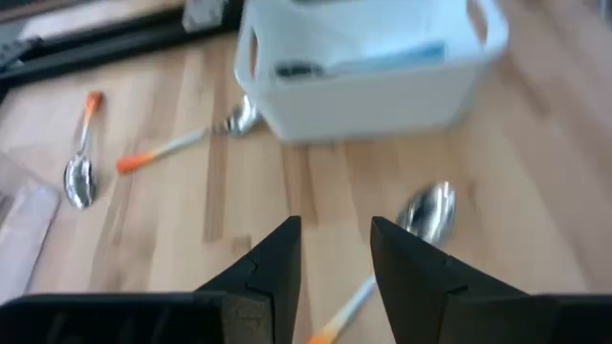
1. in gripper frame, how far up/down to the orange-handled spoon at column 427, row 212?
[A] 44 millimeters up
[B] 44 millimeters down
B
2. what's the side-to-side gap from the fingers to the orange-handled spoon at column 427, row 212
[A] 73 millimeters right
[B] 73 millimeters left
A
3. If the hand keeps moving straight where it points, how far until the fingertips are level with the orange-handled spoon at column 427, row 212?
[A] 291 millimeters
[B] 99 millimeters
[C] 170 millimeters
B
